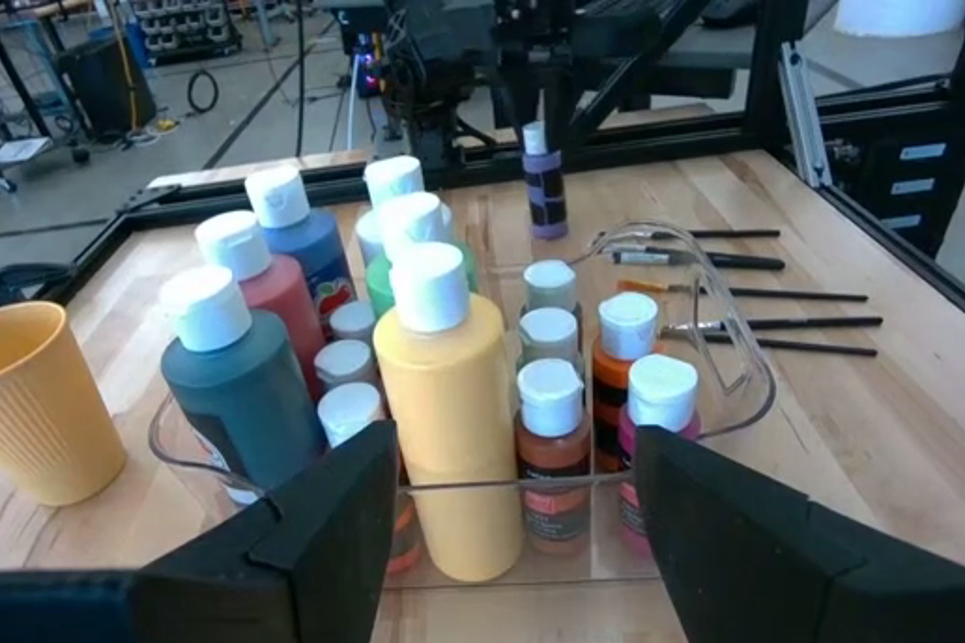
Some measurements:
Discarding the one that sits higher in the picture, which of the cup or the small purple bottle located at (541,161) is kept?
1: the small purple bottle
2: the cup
2
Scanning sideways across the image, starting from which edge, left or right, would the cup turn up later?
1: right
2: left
1
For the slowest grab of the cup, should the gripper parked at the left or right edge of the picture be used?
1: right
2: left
1
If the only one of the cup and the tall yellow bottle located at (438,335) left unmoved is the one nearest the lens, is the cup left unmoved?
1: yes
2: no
2
